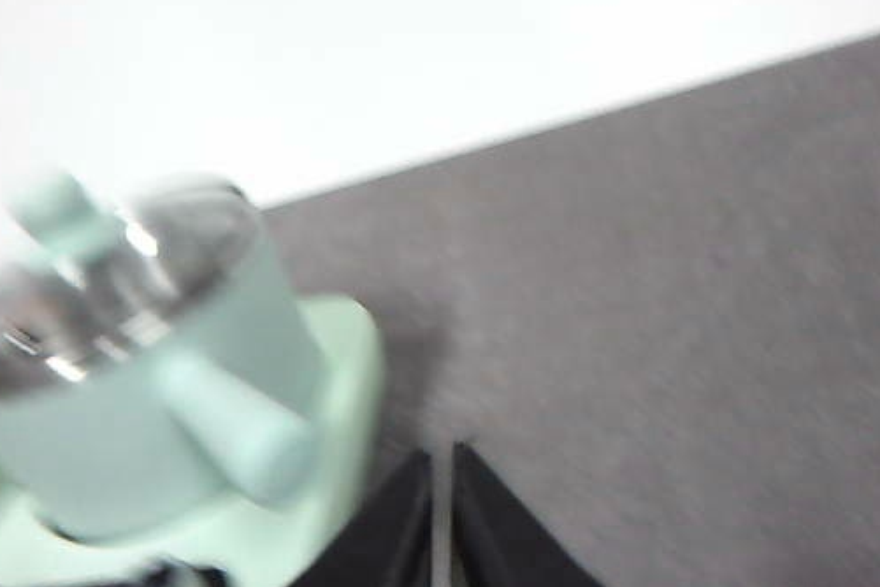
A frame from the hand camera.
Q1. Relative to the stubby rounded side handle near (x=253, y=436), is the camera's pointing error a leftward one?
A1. no

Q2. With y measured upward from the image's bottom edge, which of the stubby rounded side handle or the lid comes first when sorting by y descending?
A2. the lid

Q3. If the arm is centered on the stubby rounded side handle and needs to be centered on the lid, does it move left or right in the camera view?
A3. left

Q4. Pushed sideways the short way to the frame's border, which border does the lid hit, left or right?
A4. left

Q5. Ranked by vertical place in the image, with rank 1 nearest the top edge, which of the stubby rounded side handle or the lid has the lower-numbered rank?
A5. the lid

